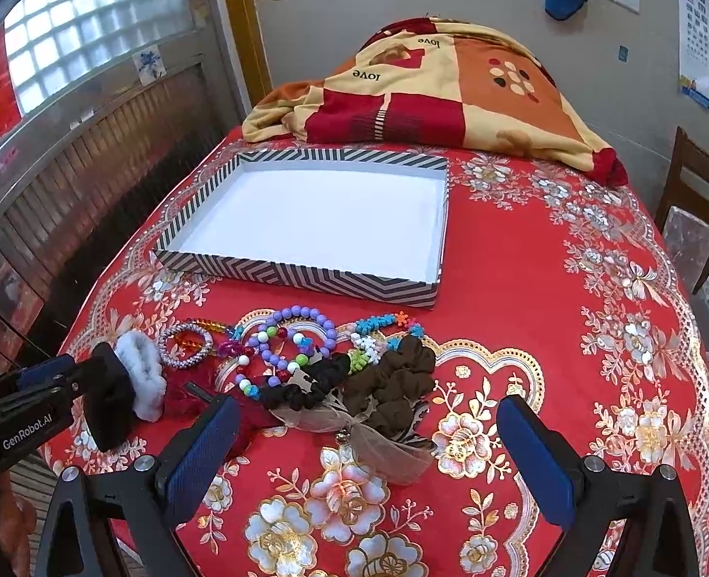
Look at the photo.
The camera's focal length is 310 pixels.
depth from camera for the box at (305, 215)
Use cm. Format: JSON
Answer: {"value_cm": 36.8}
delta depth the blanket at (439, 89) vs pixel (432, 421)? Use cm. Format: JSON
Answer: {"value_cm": 25.7}
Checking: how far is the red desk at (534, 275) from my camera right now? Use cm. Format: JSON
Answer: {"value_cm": 28.3}
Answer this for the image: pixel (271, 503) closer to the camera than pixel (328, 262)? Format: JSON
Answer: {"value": true}
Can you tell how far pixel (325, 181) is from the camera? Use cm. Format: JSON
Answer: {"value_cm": 41.5}
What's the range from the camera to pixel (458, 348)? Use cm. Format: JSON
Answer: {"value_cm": 24.2}
